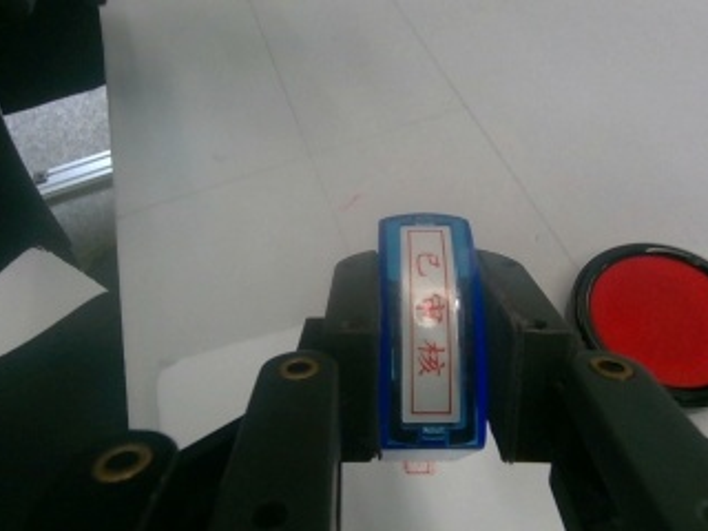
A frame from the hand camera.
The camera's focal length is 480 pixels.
Operator: Point to the blue stamp, then give the depth in millimetres.
Robot: 430,337, 79 millimetres
Operator: Where along the depth axis is the point at 576,98, counting from the camera in millimetres?
Robot: 261 millimetres
